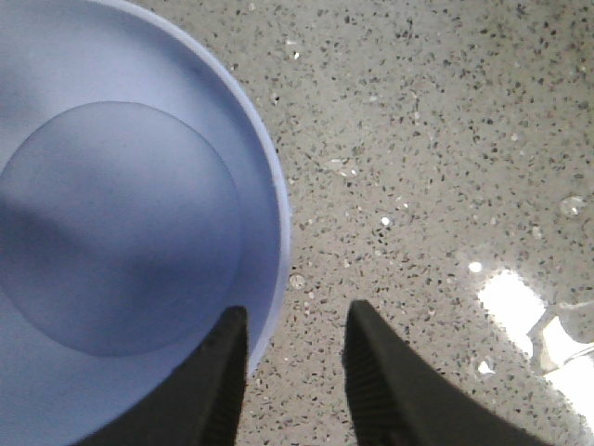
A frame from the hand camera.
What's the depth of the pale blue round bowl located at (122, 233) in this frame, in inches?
Maybe 8.0 in.

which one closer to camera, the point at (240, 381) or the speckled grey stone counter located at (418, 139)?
Looks like the point at (240, 381).

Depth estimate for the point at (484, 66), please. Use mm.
The point at (484, 66) sits about 208 mm away.

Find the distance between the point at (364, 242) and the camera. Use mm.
The depth is 209 mm.

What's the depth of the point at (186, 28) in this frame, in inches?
8.5 in or so.

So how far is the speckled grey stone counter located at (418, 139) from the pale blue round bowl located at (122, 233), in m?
Estimated: 0.140 m.

